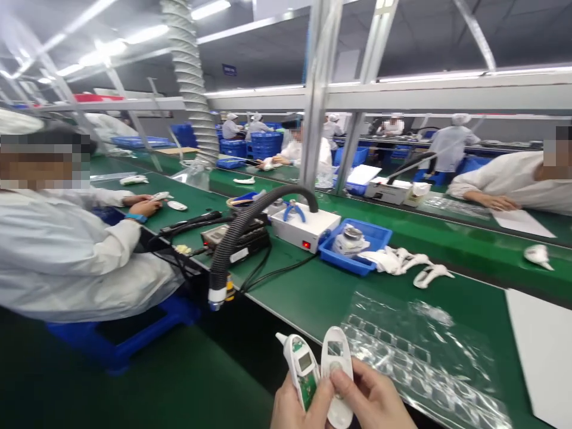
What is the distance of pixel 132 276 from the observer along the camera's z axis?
24.95 inches

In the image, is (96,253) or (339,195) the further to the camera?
(339,195)

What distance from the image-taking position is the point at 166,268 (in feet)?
2.337

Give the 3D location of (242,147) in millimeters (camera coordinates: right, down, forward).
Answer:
(-1067, -2209, 4519)

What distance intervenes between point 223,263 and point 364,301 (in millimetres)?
319

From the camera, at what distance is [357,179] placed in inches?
40.42

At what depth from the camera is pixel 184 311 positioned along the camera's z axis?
2.999ft

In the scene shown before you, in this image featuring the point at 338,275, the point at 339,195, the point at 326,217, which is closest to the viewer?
the point at 338,275

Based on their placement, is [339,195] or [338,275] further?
[339,195]

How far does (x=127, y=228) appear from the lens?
23.66 inches

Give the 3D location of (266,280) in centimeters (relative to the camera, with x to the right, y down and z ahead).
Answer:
(-4.7, 20.8, 44.2)

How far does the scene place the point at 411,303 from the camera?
1.318 ft

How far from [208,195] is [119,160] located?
1.514 m

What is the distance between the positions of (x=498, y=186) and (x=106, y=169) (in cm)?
269.4

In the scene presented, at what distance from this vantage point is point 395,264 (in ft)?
1.505

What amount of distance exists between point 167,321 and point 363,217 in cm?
115.4

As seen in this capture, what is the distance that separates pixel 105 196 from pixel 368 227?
1034 mm

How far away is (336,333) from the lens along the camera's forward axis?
0.271 m

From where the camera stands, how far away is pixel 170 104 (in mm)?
718

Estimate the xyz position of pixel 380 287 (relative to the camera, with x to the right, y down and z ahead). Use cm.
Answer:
(22.2, 22.6, 43.9)

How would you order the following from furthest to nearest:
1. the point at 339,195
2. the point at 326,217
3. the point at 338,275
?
1. the point at 339,195
2. the point at 326,217
3. the point at 338,275

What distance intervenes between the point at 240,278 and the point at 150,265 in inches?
18.14
